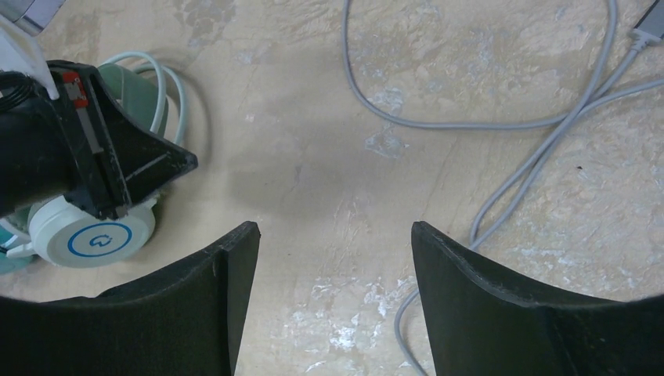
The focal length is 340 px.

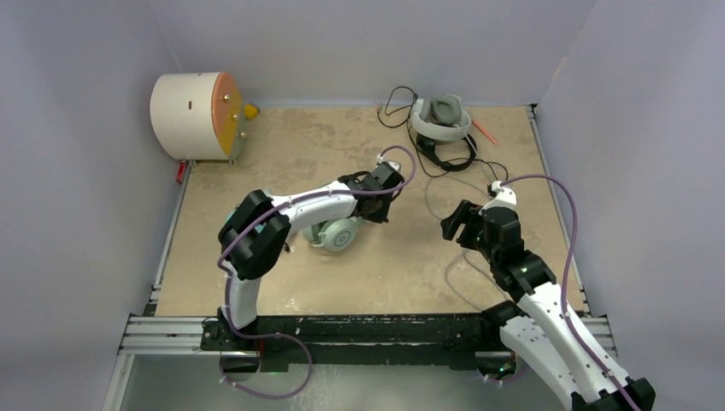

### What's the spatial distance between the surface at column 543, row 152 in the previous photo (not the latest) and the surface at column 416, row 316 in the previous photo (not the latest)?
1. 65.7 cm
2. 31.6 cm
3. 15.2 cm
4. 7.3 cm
3

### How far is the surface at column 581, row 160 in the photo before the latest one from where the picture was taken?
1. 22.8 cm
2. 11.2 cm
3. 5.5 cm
1

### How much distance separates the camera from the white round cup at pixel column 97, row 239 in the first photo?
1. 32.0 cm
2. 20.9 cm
1

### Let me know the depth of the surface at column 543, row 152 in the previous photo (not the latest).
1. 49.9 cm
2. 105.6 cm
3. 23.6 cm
3

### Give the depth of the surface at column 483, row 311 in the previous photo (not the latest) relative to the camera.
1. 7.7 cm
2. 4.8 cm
1

